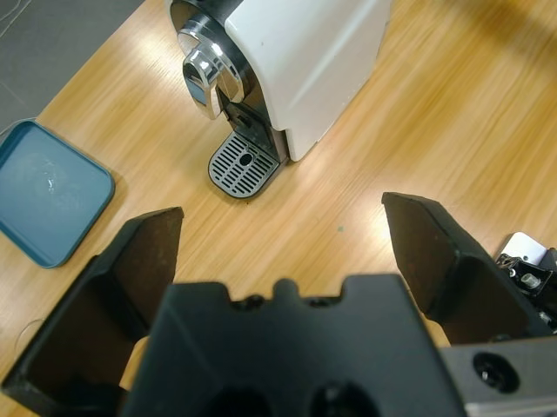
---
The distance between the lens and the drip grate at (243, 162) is 34.9 cm.
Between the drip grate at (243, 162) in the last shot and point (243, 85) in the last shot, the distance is 14.5 cm.
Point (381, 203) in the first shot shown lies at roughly 34.5 cm from the camera.
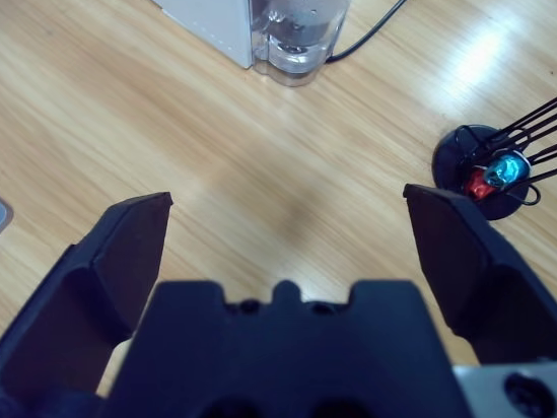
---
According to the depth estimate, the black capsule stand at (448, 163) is 33.1 cm from the camera.
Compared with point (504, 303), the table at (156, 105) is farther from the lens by 25.9 cm.
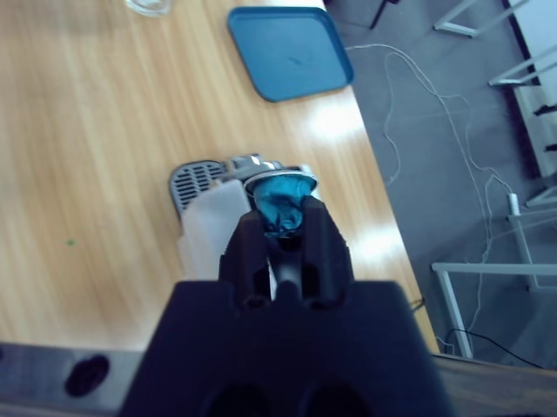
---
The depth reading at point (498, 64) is 278.3 cm.
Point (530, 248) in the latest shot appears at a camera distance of 240.9 cm.
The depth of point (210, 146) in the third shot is 38.4 cm.
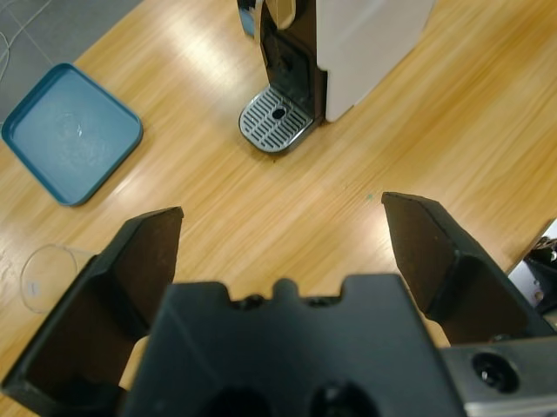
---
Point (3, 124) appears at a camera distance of 41.2 cm.
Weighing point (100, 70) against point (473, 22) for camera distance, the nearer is point (473, 22).
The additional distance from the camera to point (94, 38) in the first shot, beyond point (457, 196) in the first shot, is 110.3 cm.
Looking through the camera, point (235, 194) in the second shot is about 32.0 cm away.
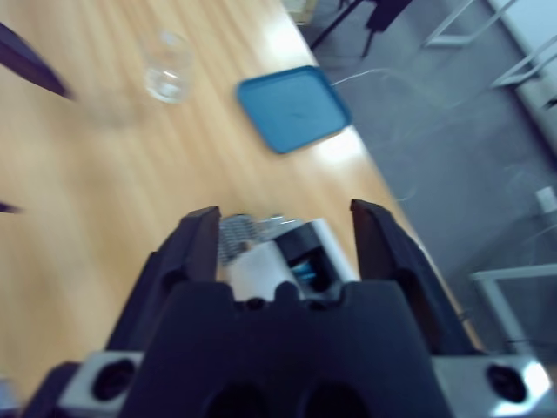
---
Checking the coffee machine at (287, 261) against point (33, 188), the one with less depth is the coffee machine at (287, 261).
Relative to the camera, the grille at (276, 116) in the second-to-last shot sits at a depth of 33.9 cm.
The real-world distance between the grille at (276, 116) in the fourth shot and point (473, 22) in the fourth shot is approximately 31.9 cm.
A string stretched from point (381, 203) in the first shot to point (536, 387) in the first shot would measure 32.0 cm.
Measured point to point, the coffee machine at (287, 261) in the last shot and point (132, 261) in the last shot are 26.8 cm apart.
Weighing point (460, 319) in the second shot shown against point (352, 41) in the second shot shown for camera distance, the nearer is point (460, 319) in the second shot shown.
